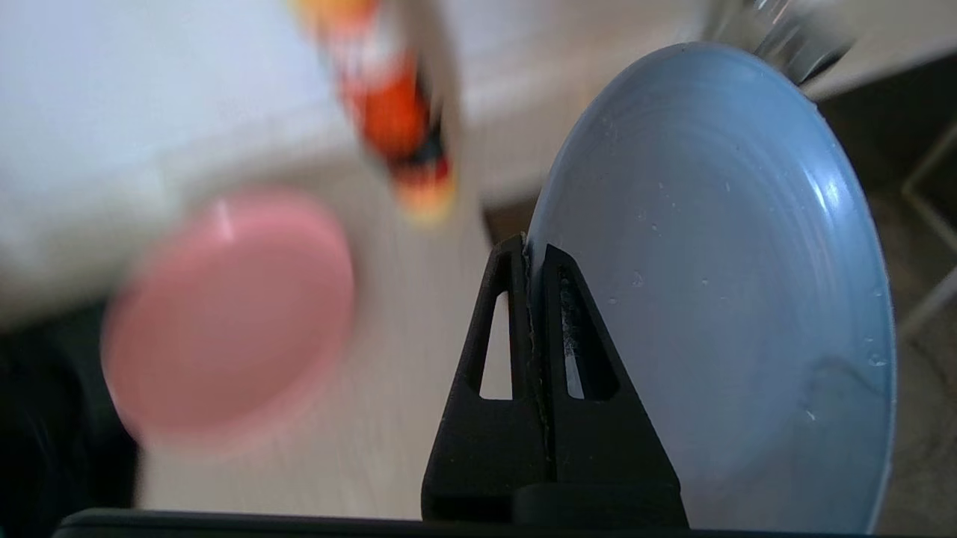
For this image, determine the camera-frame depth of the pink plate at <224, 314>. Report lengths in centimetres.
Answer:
40.8 cm
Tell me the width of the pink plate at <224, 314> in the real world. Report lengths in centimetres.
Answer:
21.7 cm
